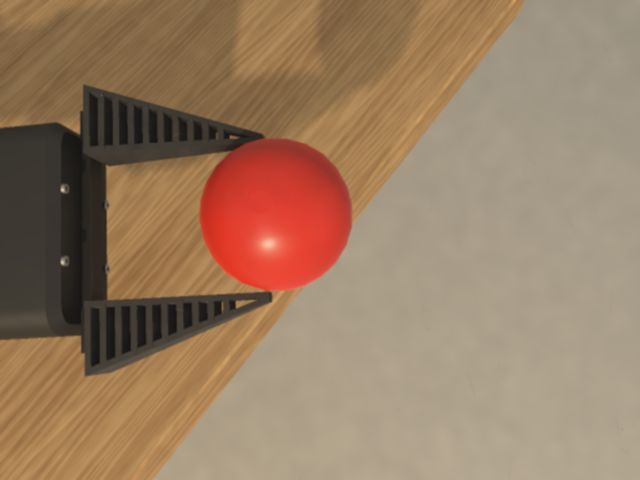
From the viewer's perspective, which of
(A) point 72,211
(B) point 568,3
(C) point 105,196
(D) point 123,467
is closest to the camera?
(A) point 72,211

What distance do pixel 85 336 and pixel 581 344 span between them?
41.55 inches

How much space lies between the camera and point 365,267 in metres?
1.30

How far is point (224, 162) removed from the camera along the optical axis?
1.010 ft

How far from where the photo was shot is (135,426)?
426mm

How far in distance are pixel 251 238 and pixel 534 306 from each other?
1.04 meters

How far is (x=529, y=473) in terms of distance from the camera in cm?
110.8

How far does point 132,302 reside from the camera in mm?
321

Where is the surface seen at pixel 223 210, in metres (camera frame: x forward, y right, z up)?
(0.296, -0.041, 0.013)

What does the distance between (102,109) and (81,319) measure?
101 millimetres

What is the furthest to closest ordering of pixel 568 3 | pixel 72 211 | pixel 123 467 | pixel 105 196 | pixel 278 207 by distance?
pixel 568 3
pixel 123 467
pixel 105 196
pixel 72 211
pixel 278 207

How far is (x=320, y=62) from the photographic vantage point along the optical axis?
0.55m

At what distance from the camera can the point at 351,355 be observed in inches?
48.15

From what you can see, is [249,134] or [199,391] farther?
[199,391]

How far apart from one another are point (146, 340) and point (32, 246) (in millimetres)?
67

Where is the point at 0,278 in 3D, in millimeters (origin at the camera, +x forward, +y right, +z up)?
(313, -145, -17)

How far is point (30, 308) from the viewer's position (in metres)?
0.31

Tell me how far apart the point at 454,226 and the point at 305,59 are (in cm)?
82.7

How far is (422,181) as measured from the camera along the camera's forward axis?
1383 mm

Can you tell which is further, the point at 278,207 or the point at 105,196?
the point at 105,196

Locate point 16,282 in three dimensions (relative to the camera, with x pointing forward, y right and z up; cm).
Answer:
(31.2, -13.7, -1.9)

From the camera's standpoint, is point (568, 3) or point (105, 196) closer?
point (105, 196)

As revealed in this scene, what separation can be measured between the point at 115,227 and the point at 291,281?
233 millimetres
